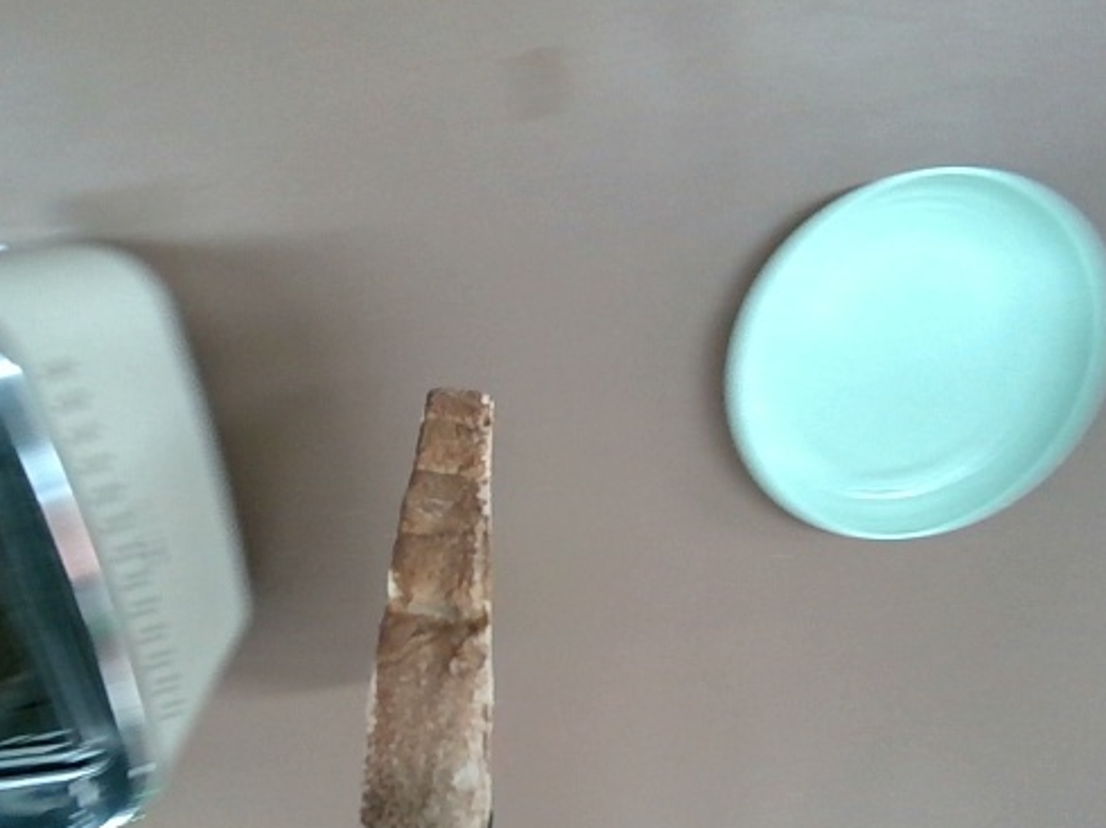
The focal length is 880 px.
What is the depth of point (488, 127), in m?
0.440
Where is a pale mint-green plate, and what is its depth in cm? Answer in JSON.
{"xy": [922, 350], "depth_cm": 47.6}
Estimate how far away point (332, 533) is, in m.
0.525
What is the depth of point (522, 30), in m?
0.423
